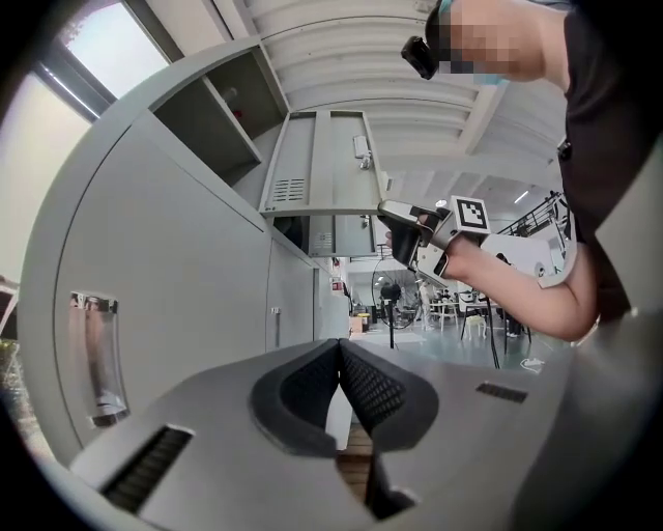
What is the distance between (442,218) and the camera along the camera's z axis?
0.226 metres

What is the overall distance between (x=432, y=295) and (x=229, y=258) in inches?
203.55

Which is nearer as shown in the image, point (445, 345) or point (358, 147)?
point (358, 147)

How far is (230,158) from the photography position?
32.0 centimetres

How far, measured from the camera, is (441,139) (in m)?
1.278

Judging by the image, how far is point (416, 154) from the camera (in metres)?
1.318

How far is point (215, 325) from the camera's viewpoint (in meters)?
0.170

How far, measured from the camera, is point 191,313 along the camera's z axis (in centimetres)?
13.7

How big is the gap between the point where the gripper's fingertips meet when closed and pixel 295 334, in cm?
35.0

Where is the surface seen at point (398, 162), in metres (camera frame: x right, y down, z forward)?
(0.681, -1.100, 1.435)

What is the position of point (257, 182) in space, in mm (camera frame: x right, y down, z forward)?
(-185, -200, 330)

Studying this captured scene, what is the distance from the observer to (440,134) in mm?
1249

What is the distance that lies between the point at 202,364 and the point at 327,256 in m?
0.490

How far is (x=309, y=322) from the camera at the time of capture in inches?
20.49

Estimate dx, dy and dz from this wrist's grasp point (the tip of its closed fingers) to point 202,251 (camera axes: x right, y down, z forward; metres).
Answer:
(-0.171, -0.070, 0.050)

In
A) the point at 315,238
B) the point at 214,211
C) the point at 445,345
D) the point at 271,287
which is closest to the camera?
the point at 214,211

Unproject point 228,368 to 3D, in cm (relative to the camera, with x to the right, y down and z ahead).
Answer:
(-5.3, 5.2, 6.2)

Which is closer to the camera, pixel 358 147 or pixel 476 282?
pixel 476 282

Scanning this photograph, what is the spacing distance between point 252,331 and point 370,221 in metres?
0.553

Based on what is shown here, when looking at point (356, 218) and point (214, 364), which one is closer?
point (214, 364)

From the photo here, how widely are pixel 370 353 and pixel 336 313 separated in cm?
89.1

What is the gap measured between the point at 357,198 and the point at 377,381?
1.114 ft

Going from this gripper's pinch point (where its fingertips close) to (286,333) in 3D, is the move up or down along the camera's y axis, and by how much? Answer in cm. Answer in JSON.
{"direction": "down", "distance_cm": 11.4}

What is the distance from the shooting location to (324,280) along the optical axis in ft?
2.498

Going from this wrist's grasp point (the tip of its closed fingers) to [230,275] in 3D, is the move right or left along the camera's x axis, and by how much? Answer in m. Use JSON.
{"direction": "left", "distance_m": 0.162}

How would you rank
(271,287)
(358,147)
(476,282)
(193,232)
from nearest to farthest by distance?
1. (193,232)
2. (476,282)
3. (271,287)
4. (358,147)

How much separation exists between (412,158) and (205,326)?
196.8 centimetres
